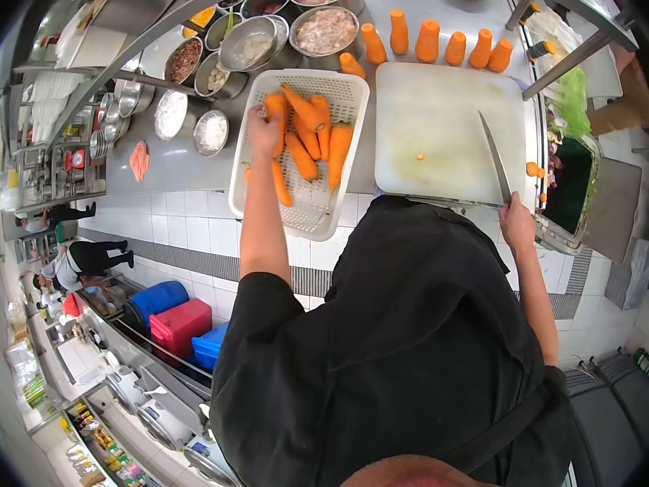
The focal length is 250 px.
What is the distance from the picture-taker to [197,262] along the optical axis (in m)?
2.205

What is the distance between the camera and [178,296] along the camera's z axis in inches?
81.80

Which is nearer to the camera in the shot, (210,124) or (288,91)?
(288,91)

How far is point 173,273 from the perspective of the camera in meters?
2.323

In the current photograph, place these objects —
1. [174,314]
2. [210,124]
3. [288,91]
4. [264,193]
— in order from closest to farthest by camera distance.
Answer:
1. [264,193]
2. [288,91]
3. [210,124]
4. [174,314]

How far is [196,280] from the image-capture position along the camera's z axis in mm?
2250

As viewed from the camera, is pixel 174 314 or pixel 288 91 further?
pixel 174 314

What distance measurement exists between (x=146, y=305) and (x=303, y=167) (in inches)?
88.98

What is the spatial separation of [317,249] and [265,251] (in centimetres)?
126.1

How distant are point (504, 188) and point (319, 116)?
1.541 ft

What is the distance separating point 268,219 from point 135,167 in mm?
947

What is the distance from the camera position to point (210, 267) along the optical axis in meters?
2.152

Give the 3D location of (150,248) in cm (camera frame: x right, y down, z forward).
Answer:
(-207.5, 5.5, 244.5)

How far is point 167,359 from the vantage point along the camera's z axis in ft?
5.077

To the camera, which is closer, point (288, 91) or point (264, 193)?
point (264, 193)

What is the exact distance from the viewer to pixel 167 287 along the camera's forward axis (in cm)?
220.8

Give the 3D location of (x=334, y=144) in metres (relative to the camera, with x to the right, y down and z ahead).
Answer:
(0.025, -0.244, 0.578)

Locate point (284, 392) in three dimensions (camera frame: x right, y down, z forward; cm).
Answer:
(-3.5, 13.0, 18.8)

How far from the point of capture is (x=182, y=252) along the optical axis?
2230mm

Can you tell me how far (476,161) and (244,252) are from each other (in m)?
0.554

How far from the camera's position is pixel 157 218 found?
225.9 centimetres

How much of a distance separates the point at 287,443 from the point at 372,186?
57.6 cm

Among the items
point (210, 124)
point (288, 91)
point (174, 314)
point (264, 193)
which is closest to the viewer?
point (264, 193)
